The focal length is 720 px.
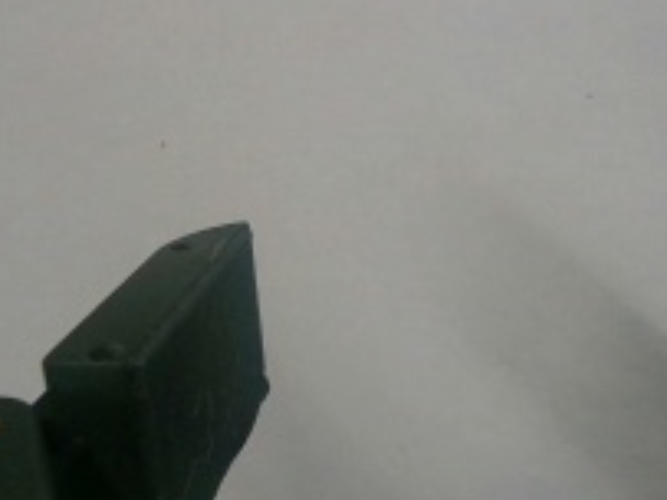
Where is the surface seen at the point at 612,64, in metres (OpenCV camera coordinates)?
(0.063, -0.042, 0.154)

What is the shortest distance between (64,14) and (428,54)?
0.130 metres

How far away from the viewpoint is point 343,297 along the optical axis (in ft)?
0.513

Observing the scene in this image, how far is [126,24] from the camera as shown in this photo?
22.9 cm

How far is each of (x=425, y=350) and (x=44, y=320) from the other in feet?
0.335

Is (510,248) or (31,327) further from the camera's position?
(31,327)

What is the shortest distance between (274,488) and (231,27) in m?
0.128

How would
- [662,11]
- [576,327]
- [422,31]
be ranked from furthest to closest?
[422,31], [662,11], [576,327]

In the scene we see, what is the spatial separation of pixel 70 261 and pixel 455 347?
108 mm

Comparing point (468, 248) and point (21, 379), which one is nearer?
point (468, 248)

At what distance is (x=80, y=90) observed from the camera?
225 millimetres

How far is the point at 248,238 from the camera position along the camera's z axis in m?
0.104

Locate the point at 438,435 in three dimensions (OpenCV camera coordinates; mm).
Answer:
(20, 36, 134)

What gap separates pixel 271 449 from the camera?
149 millimetres

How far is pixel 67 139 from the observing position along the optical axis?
0.218 m

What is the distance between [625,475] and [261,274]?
0.091 m

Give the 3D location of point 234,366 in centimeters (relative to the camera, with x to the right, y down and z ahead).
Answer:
(-1.3, 1.6, 9.7)

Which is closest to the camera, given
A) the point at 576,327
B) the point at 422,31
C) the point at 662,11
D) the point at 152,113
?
the point at 576,327

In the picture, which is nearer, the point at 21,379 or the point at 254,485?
the point at 254,485

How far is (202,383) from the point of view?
0.086m

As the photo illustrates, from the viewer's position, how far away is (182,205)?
18.8 cm

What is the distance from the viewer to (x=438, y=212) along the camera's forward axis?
0.512 feet
